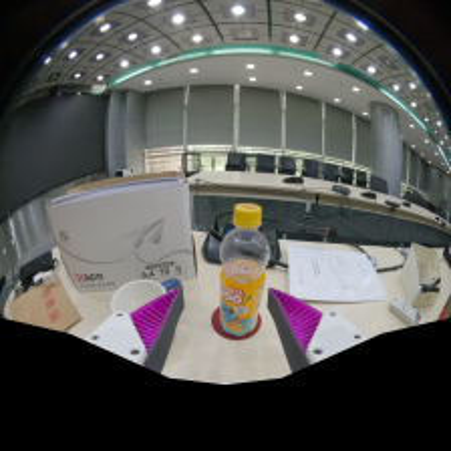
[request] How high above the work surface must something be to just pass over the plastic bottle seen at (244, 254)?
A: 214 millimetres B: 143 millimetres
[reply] A: 214 millimetres
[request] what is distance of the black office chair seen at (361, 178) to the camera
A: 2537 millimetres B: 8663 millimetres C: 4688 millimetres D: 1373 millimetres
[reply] C: 4688 millimetres
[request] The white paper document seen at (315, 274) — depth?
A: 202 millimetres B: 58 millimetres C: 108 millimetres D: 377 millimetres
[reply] D: 377 millimetres
